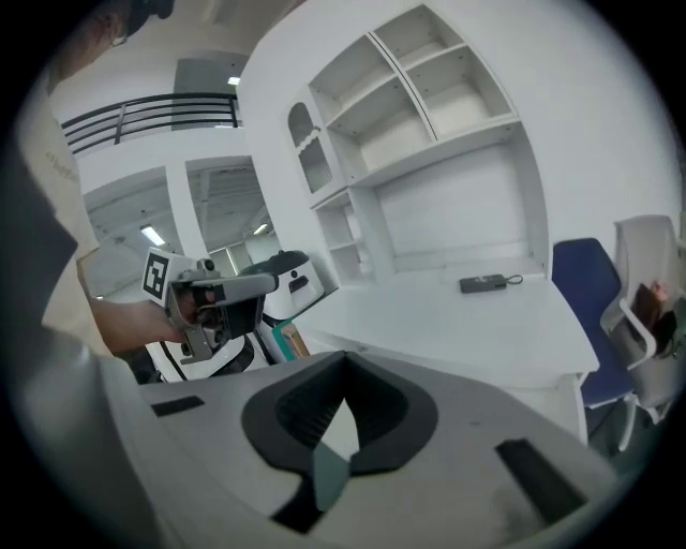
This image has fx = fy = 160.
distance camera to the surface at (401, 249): 35.6 in
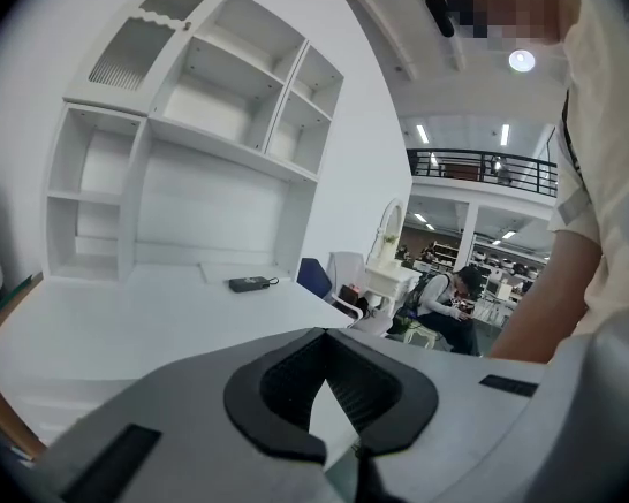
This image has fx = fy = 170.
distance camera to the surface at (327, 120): 28.4 in
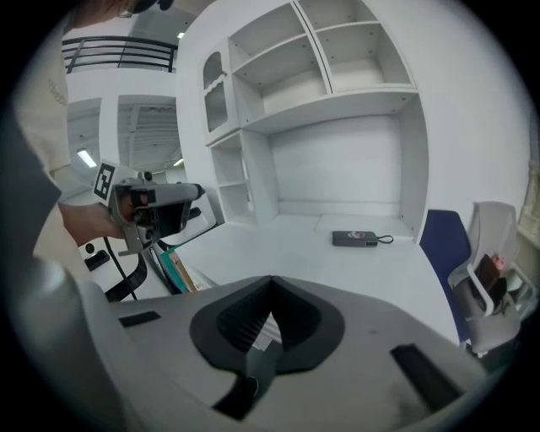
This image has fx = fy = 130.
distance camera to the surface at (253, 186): 24.6 in
